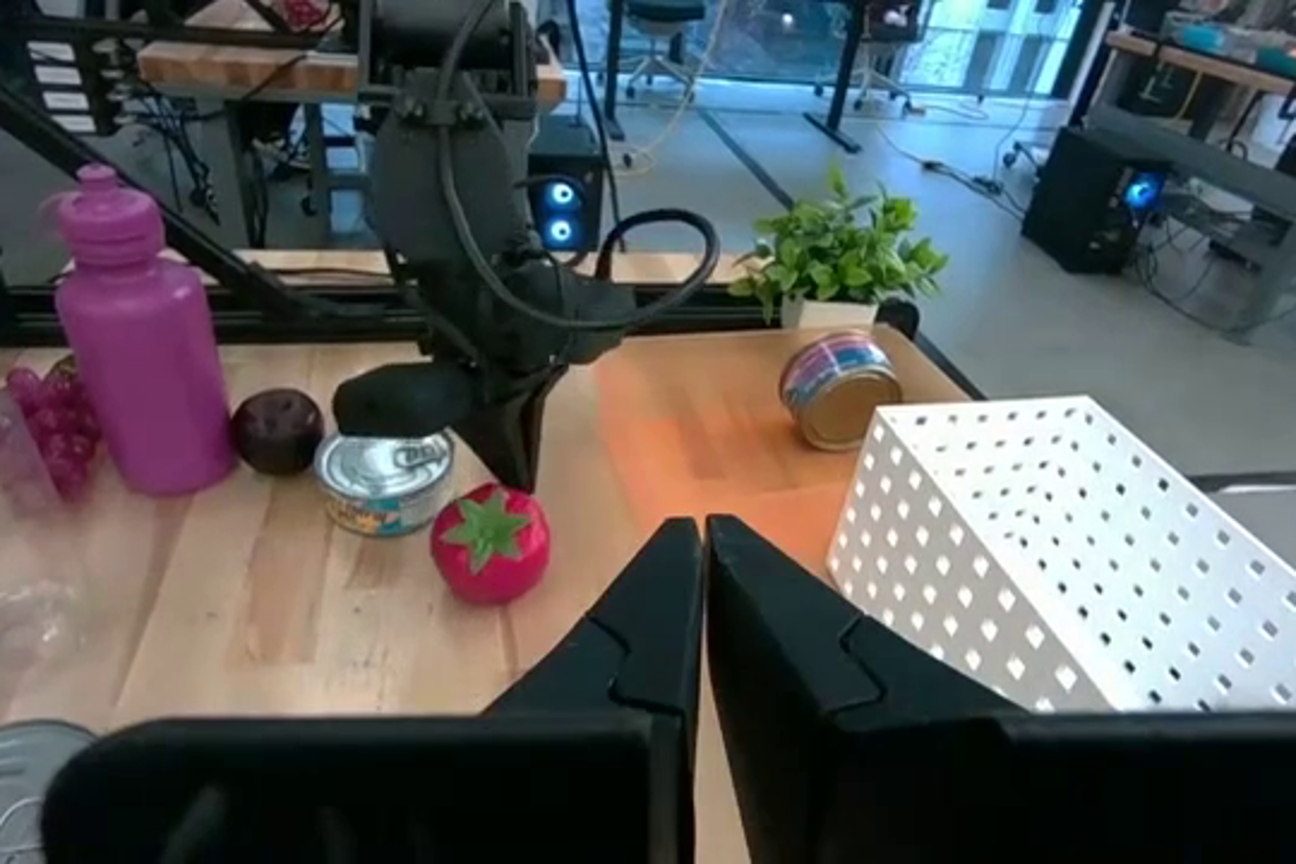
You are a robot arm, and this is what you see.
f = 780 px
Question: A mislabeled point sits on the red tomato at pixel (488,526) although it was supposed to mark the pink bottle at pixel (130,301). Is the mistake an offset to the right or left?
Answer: Right.

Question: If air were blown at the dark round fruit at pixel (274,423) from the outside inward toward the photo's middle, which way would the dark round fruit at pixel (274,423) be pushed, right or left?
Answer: Right.

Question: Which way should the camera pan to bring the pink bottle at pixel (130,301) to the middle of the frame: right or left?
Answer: Left.

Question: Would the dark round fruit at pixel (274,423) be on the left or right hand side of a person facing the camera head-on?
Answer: Right.

